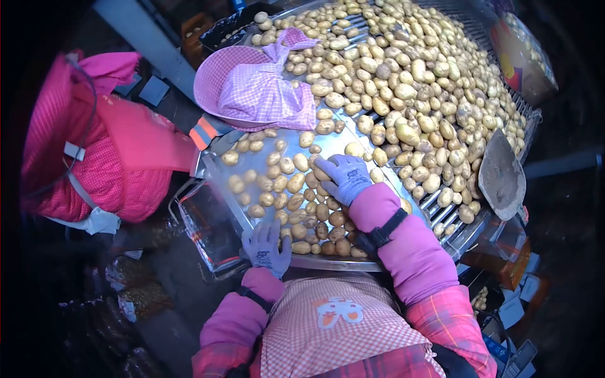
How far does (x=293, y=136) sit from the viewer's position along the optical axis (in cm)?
49.6

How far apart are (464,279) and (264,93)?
1.163m

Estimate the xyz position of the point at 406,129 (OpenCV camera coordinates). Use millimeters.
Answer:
(214, -164, 399)

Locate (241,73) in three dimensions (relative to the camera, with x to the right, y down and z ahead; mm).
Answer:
(-199, -341, 417)

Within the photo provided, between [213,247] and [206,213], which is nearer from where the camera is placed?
[213,247]

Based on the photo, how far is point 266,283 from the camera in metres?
0.365

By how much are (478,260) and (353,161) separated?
128.1 cm

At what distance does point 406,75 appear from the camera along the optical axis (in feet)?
1.268

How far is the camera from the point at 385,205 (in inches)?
12.77

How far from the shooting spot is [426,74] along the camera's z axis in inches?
15.91

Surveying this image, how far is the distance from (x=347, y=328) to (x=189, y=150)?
66.2 centimetres

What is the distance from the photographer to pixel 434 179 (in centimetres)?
43.2

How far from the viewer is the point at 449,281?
0.233 meters

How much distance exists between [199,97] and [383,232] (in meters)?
0.497

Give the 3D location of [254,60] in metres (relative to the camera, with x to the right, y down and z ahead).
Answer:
(-0.181, -0.411, 0.446)

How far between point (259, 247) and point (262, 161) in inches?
9.37

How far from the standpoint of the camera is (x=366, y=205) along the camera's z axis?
1.081 ft

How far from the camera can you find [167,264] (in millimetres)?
1252

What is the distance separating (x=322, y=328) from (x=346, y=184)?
26.1cm
